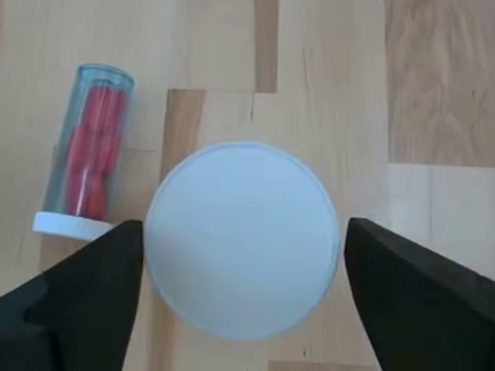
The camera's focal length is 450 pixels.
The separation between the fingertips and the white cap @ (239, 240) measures 9 mm.
